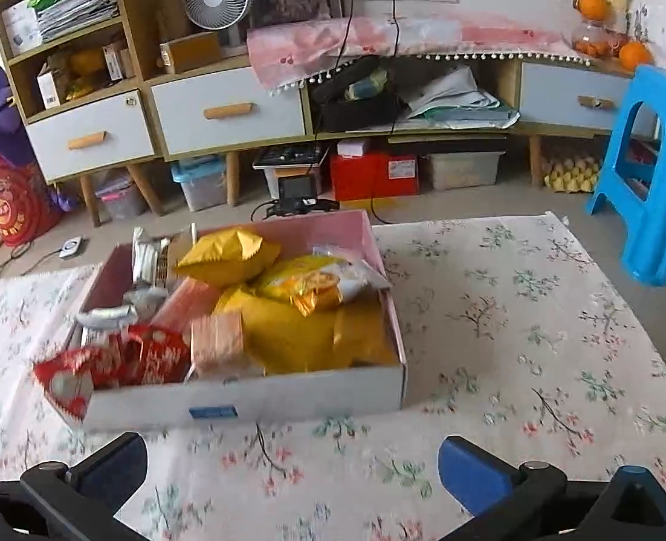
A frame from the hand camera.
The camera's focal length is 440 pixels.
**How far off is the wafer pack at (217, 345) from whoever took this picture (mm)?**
269 millimeters.

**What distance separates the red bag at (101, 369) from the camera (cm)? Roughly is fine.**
26 centimeters.

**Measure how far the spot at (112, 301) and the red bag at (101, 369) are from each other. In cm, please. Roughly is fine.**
15 centimeters.

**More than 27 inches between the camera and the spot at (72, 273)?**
No.

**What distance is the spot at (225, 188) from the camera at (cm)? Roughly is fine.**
125 centimeters.

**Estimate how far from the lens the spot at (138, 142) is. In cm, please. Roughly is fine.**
108 centimeters.

